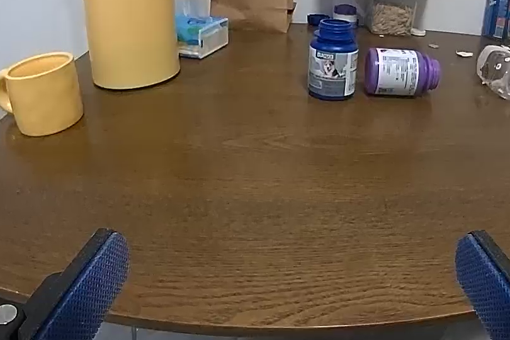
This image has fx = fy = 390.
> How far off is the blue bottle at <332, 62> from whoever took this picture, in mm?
476 millimetres from the camera.
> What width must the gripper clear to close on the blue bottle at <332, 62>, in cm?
roughly 6.0 centimetres
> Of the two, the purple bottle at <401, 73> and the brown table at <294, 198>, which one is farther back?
The purple bottle sits farther back.
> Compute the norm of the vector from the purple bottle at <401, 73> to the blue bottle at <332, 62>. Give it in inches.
They're about 3.7 inches apart.
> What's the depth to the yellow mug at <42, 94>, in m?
It's about 0.375 metres away.
